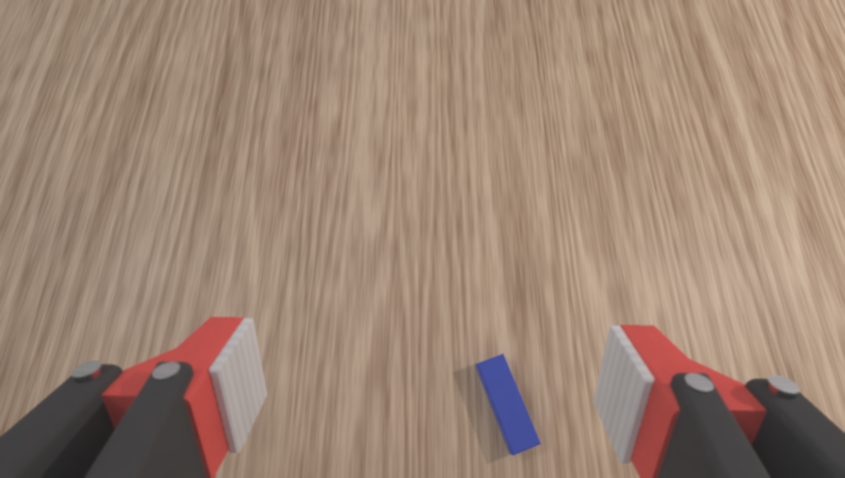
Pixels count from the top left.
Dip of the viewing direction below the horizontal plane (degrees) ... 69°
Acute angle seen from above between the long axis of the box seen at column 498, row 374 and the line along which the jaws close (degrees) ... 69°
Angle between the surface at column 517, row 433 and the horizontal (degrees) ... 0°
